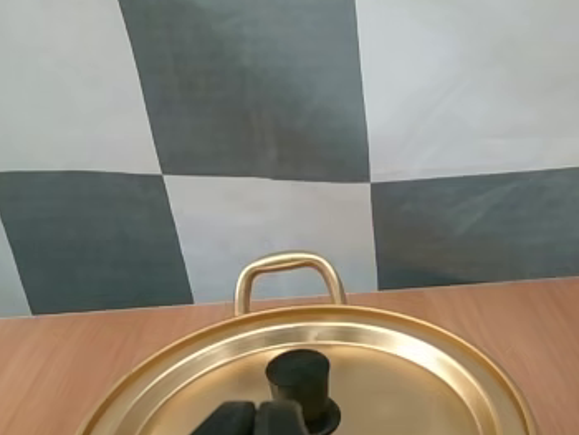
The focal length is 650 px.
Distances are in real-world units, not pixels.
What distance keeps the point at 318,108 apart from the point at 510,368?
0.691 ft

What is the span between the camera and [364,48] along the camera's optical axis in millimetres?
434

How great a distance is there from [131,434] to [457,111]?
0.300 meters

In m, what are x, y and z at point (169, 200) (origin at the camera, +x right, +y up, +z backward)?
(-0.091, 0.012, -0.500)

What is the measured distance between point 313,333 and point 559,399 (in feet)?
0.475

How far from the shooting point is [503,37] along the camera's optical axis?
0.426 metres

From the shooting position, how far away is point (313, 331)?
30.2 cm

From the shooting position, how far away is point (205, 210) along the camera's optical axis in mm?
495

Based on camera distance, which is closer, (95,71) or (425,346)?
(425,346)

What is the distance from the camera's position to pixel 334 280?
0.327 meters

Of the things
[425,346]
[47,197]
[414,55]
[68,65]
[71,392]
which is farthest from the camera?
[47,197]

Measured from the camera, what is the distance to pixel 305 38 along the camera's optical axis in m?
0.435

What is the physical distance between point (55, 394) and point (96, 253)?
0.558 ft

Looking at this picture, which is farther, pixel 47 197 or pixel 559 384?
pixel 47 197

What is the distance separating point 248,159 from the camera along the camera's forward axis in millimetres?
465

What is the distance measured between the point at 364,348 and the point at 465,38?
24.0cm

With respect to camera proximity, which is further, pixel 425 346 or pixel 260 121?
pixel 260 121

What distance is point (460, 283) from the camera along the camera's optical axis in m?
0.459

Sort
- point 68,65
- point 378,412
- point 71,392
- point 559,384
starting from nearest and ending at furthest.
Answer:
point 378,412 < point 559,384 < point 71,392 < point 68,65

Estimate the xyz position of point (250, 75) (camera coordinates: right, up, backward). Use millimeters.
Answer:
(-26, 95, -445)

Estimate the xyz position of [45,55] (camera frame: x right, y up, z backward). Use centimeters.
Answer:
(-17.2, 11.4, -47.4)

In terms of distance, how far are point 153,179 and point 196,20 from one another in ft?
0.405

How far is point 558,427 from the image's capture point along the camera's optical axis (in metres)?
0.314
